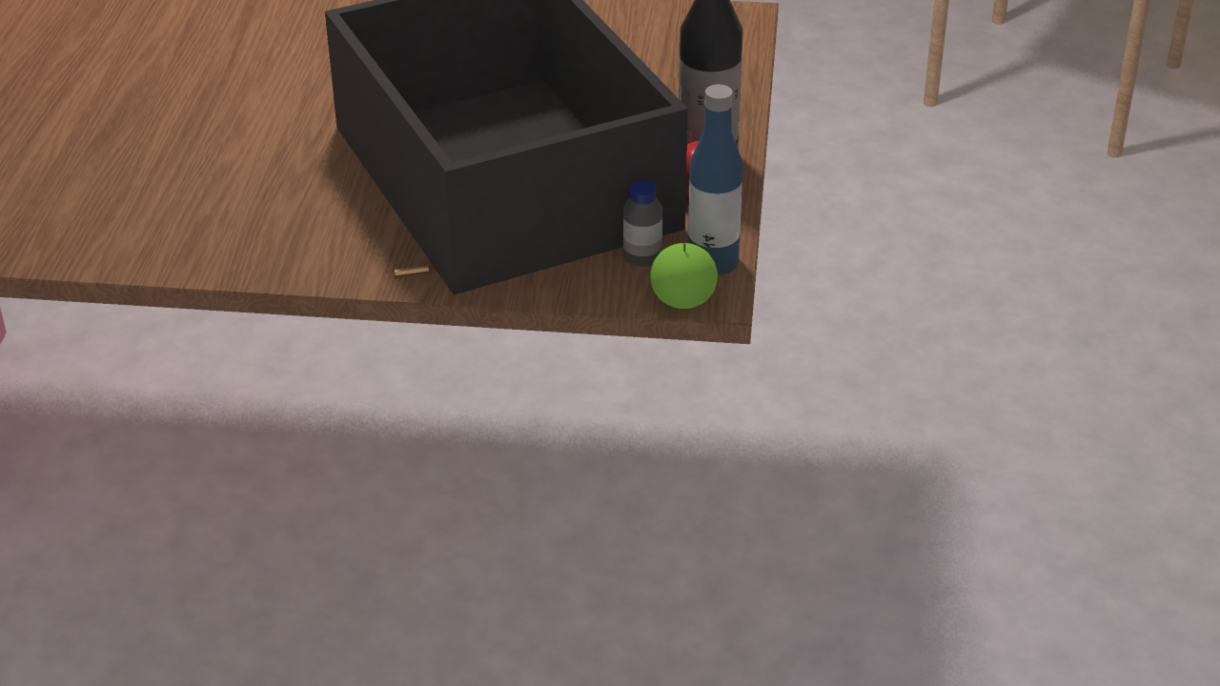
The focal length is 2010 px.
Depth-wise, how much farther is the spot at pixel (1028, 90) than the spot at pixel (126, 288)? [metres] -> 1.73m
distance from camera to the bottle @ (716, 184)? [metres] -> 2.26m
Checking: how far is the spot at pixel (451, 661) from my camera right now? [metres] -> 2.85m
